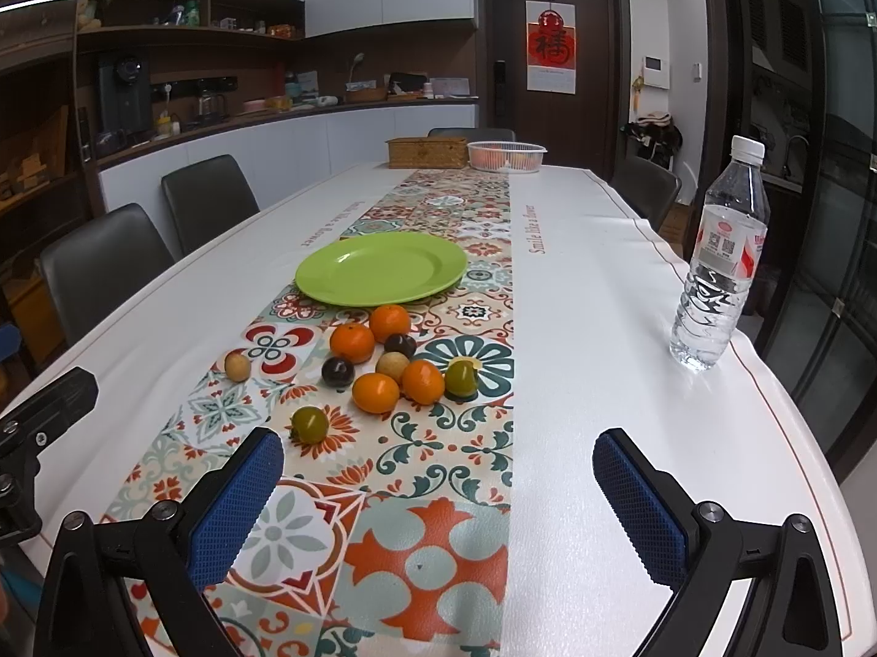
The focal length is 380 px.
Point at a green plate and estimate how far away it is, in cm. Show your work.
Location: (373, 269)
Edge pixels: (295, 281), (465, 256)
Size in the image = √((465 - 295)² + (281 - 256)²) = 172 px
Physical size ≈ 21.7 cm
Distance = focal length · physical size / size in the image = 380 · 21.7 / 172 = 47.9 cm
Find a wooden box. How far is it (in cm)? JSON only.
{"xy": [427, 151], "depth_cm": 113.9}
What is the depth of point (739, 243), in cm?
23.1
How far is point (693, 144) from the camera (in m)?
1.567
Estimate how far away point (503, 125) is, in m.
2.285
